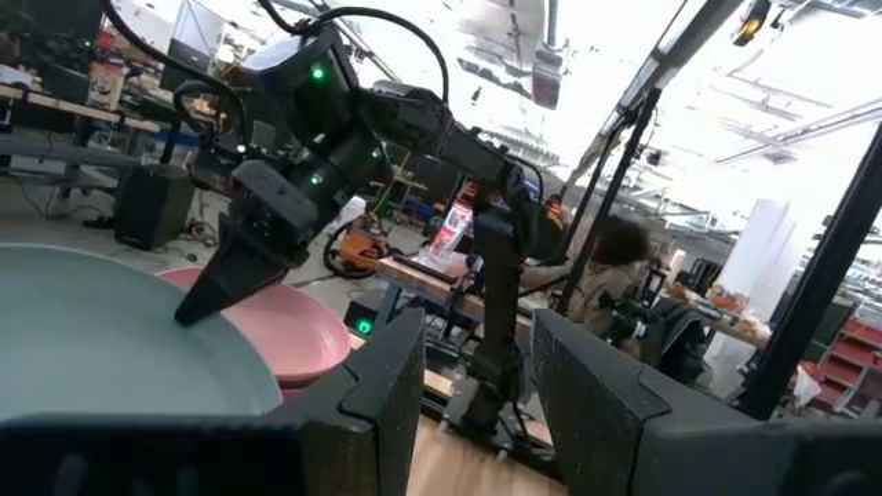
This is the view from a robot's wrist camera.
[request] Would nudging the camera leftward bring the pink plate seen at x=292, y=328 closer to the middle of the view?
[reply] yes
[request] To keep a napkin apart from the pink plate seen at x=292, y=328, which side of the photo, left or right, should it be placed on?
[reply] right
